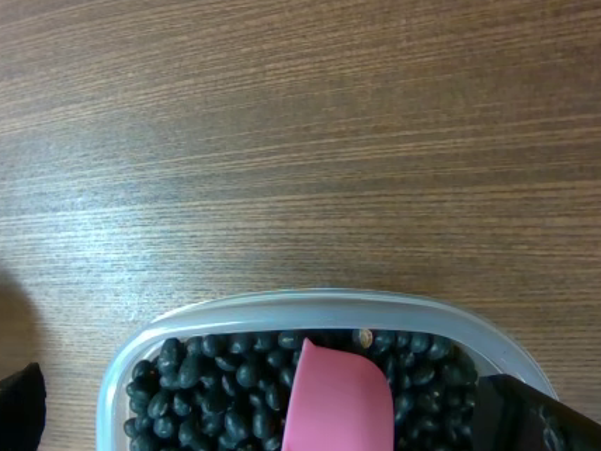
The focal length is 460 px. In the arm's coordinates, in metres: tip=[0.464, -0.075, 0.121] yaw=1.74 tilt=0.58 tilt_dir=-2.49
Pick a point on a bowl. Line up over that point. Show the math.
Bowl: pixel (319, 308)
Where the gripper would land: (329, 338)
Error right in the picture ~ 0.000 m
Error up in the picture ~ 0.012 m
Picture right, in the arm's axes = (cos(yaw), sin(yaw)) = (cos(1.74), sin(1.74)) = (-0.168, 0.986)
Picture up, in the arm's axes = (-sin(yaw), cos(yaw)) = (-0.986, -0.168)
Move = error right * picture right + error up * picture up = 0.000 * (-0.168, 0.986) + 0.012 * (-0.986, -0.168) = (-0.012, -0.002) m
Target = tip + move = (0.464, -0.075) + (-0.012, -0.002) = (0.452, -0.077) m
Length of the move = sqrt((-0.012)**2 + (-0.002)**2) = 0.012 m
Lined up to begin with (within 0.02 m)? 0.012 < 0.02, so yes
